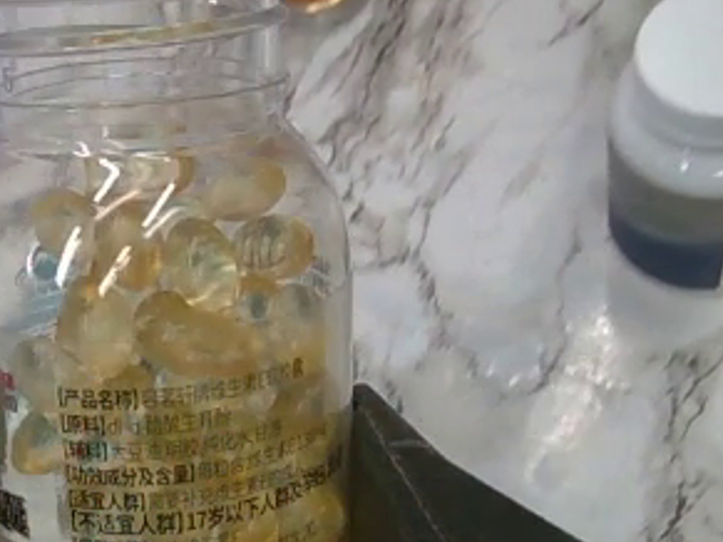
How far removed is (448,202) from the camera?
13.06 inches

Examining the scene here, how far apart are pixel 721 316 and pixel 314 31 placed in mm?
178

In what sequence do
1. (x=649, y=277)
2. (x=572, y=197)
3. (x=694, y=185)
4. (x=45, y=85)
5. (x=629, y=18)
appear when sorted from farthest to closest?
(x=629, y=18) > (x=572, y=197) > (x=649, y=277) > (x=694, y=185) > (x=45, y=85)

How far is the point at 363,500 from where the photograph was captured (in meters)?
0.12

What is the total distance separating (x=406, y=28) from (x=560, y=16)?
0.05 m

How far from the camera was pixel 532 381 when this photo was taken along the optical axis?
30.0 centimetres

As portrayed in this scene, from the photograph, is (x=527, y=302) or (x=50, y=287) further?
(x=527, y=302)

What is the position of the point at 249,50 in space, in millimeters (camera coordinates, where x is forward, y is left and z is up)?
(102, 12, 23)

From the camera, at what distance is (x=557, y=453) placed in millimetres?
289

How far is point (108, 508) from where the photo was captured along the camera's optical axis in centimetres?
10.2

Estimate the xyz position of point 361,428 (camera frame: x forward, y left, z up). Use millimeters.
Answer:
(125, 0, -20)

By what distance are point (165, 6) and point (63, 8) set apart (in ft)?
0.03

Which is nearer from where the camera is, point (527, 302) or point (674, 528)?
point (674, 528)

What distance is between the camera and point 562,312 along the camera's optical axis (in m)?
0.31

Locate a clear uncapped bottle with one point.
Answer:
[157,426]

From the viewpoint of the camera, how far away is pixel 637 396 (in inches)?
11.49

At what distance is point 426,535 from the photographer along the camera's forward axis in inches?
3.58

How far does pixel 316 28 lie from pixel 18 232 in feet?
0.96
